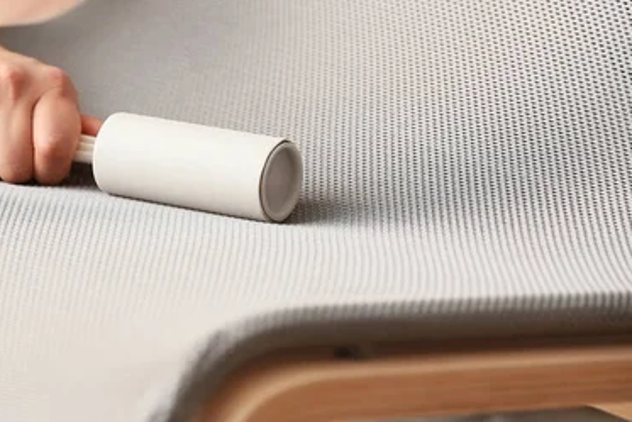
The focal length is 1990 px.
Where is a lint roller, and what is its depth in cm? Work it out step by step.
Pixel: (195, 166)
Endpoints: (78, 146), (302, 183)
Span in pixels = √((302 - 78)² + (183 - 146)²) = 227 px
Physical span ≈ 11.8 cm
Depth = focal length · physical span / span in pixels = 1990 · 11.8 / 227 = 103.4 cm
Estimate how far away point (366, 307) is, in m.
0.875
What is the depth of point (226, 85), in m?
1.184
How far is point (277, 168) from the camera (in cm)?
101.9
